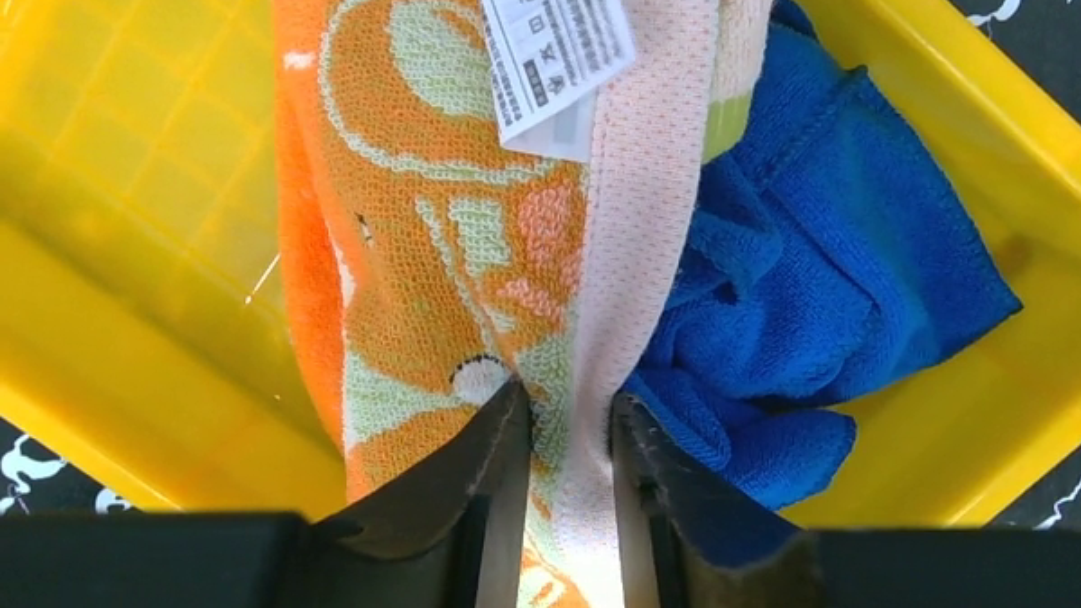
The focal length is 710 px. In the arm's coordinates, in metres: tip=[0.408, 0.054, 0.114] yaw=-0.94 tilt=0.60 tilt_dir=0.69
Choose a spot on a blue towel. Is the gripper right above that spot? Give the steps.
Blue towel: at (836, 273)
Spot straight below the gripper: (571, 406)
Gap right in the picture ≈ 0.071 m
Gap up in the picture ≈ 0.018 m
Picture right, in the arm's axes = (cos(yaw), sin(yaw)) = (cos(-0.94), sin(-0.94)) = (0.590, -0.808)
Picture up, in the arm's axes = (-sin(yaw), cos(yaw)) = (0.808, 0.590)
Move = gap right · picture right + gap up · picture up = 0.071 · (0.590, -0.808) + 0.018 · (0.808, 0.590) = (0.056, -0.047) m
New position = tip + move = (0.408, 0.054) + (0.056, -0.047) = (0.464, 0.007) m
Distance to move = √(0.056² + (-0.047)²) = 0.073 m
Lined up (within 0.02 m)? 0.073 ≥ 0.02, so no
